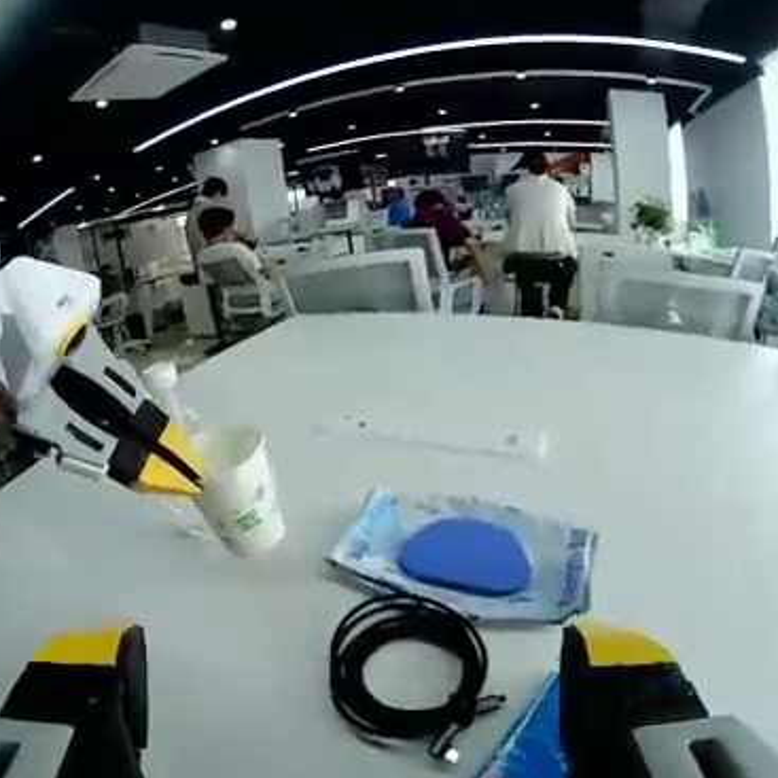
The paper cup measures 6cm across.
